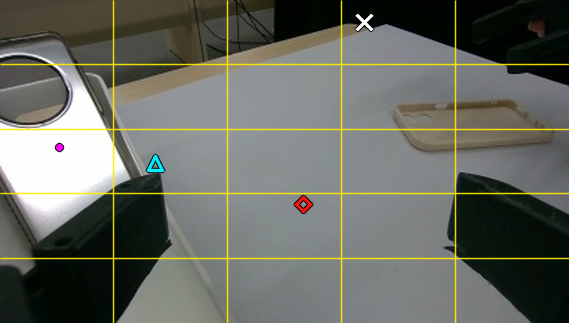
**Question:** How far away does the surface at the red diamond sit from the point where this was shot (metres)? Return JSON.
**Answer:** {"result_m": 0.264}

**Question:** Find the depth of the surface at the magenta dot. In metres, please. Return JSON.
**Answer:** {"result_m": 0.223}

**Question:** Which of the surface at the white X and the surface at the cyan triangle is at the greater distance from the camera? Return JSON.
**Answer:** {"result": "surface at the white X"}

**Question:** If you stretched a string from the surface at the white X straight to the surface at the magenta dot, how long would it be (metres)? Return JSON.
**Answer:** {"result_m": 1.337}

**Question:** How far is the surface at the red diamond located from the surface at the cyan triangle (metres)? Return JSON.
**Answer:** {"result_m": 0.159}

